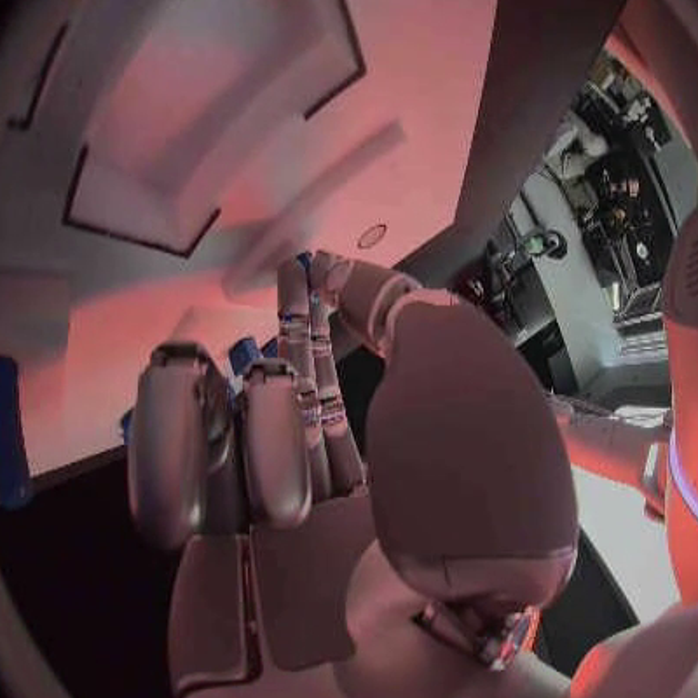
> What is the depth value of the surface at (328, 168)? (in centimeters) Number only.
8.9
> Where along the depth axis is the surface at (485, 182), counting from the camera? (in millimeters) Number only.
182
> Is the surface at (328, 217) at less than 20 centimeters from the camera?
yes
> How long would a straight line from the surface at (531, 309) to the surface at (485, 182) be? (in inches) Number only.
60.6
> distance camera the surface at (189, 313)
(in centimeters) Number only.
11.4
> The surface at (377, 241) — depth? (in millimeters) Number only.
172
